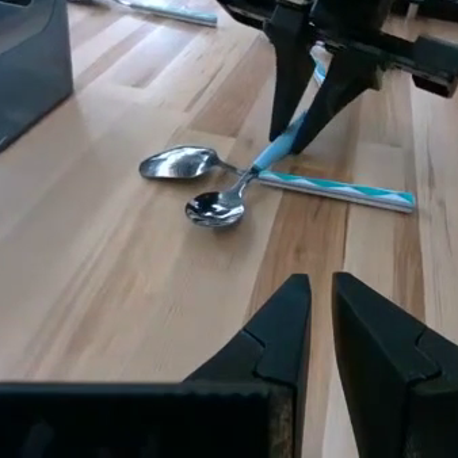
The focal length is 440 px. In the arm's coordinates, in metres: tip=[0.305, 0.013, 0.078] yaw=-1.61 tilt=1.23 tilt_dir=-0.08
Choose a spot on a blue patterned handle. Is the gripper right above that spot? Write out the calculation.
Blue patterned handle: pixel (380, 198)
Going straight down, the gripper lands at: (285, 448)
Gap right in the image ≈ 0.057 m
Gap up in the image ≈ 0.146 m
Image right, in the arm's axes = (cos(yaw), sin(yaw)) = (cos(-1.61), sin(-1.61)) = (-0.039, -0.999)
Image up, in the arm's axes = (-sin(yaw), cos(yaw)) = (0.999, -0.039)
Move = gap right × image right + gap up × image up = 0.057 × (-0.039, -0.999) + 0.146 × (0.999, -0.039) = (0.144, -0.063) m
Goal = tip + move = (0.305, 0.013) + (0.144, -0.063) = (0.449, -0.050) m
Distance to move = √(0.144² + (-0.063)²) = 0.157 m
Lined up (within 0.02 m)? 0.157 ≥ 0.02, so no
